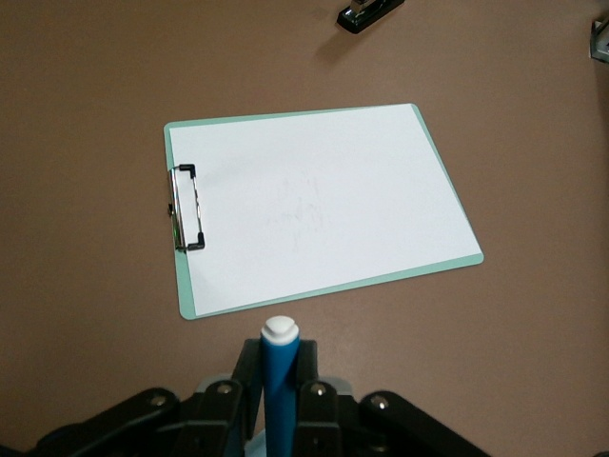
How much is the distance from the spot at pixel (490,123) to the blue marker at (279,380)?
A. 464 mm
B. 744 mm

A

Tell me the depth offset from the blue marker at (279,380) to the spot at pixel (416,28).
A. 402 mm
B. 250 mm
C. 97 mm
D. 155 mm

A

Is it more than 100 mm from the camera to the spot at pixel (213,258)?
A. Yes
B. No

A

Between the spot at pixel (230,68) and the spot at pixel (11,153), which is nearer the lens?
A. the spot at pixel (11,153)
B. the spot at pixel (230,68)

A

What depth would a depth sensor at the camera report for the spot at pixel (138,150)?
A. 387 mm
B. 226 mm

A

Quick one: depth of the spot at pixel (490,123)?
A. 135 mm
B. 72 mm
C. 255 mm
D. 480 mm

D

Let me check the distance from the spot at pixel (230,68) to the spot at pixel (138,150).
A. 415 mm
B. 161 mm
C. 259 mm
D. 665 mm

B

